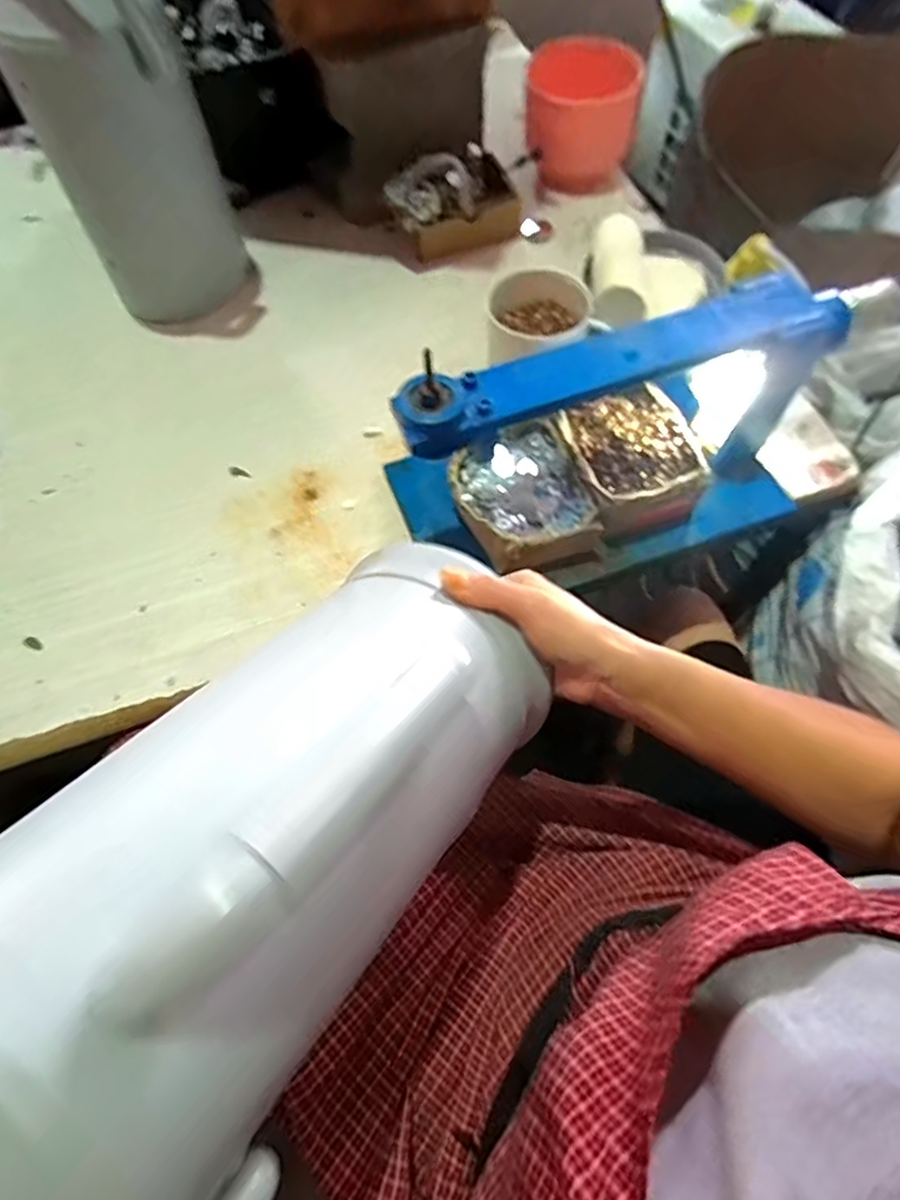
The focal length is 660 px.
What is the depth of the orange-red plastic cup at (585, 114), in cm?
87.4
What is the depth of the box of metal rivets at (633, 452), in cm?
62.7
